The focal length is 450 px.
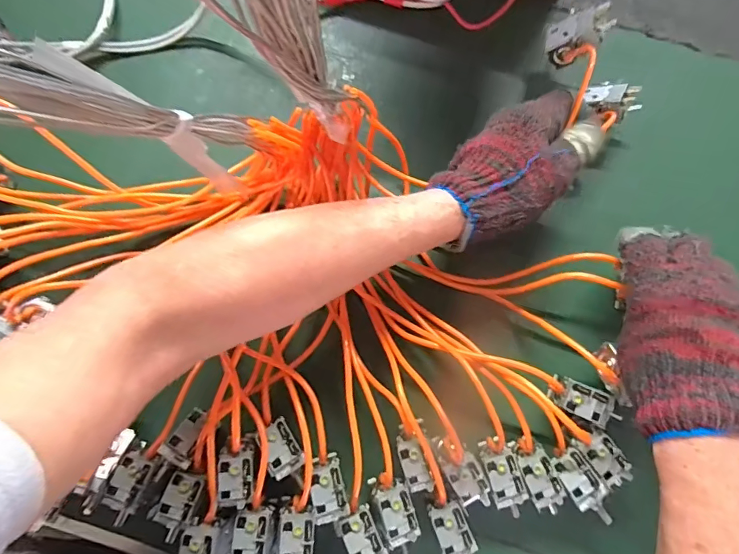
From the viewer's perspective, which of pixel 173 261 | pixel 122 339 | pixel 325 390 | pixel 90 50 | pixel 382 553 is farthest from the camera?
pixel 90 50

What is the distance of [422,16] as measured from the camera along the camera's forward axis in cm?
46.7

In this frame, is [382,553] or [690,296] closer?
[690,296]

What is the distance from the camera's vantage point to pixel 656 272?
0.290 metres

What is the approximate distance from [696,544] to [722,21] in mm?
498

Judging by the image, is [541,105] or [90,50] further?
[90,50]

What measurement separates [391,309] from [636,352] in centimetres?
18.5

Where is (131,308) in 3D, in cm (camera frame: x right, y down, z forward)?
(-12.0, 1.6, 24.2)

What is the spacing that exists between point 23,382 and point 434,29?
1.537 ft

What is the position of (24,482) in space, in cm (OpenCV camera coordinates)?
(-13.1, 7.9, 18.7)

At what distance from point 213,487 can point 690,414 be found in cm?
32.0

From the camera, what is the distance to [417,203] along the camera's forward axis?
312 millimetres

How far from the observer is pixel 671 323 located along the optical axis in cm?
27.0

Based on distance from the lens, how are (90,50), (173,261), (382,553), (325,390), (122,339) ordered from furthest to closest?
(90,50), (325,390), (382,553), (173,261), (122,339)

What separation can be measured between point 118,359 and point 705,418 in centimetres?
32.3

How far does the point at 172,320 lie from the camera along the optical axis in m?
0.252

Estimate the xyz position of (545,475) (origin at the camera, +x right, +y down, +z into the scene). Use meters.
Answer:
(0.129, 0.145, 0.315)

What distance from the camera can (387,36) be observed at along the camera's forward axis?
465 millimetres

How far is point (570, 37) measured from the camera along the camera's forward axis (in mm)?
371

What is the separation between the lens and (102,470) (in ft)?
1.112

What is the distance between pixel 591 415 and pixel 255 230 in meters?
0.274

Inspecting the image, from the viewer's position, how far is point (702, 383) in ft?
0.835

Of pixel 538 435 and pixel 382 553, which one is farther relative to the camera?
pixel 538 435
